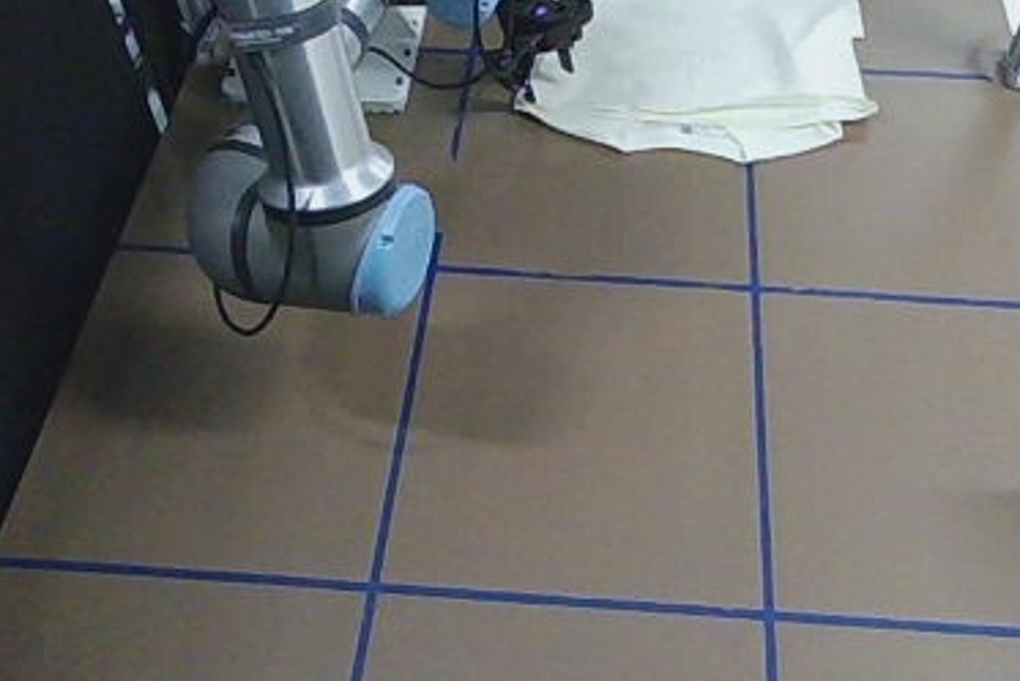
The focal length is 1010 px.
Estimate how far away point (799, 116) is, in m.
1.392
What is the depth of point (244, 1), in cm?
72.1
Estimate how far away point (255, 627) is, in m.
0.996
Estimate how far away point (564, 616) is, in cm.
100.4
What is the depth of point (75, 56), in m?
1.202
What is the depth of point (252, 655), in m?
0.981
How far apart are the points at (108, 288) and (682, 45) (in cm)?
84.6
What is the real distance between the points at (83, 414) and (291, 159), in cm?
51.2
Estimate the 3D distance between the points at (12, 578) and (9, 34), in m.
0.564
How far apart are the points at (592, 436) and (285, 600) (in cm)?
35.9
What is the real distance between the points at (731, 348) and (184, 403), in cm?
62.9
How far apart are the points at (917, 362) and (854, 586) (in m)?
0.292
